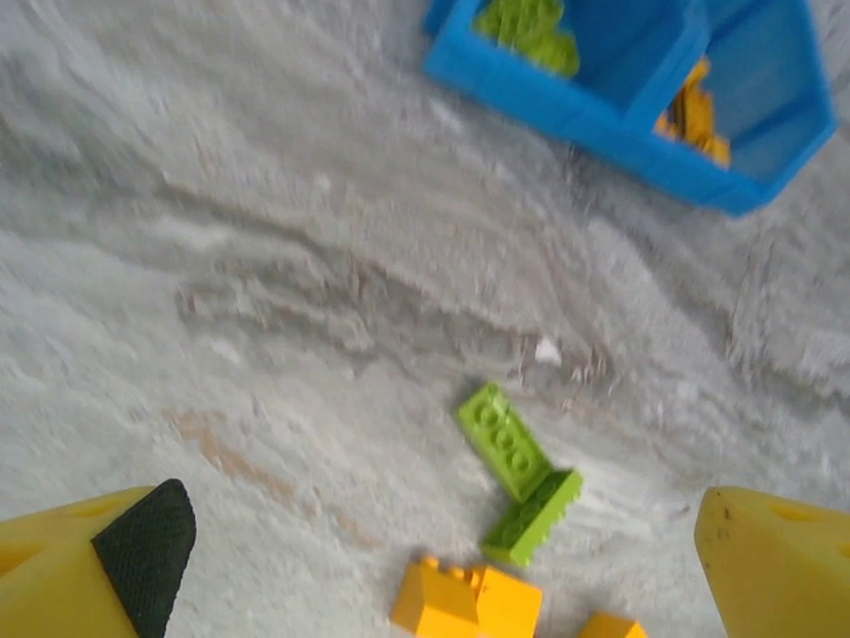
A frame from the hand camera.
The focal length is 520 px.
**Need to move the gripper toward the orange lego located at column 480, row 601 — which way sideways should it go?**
right

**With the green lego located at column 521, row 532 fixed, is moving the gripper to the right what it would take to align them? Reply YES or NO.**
YES

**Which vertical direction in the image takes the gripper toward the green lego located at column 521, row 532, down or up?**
down

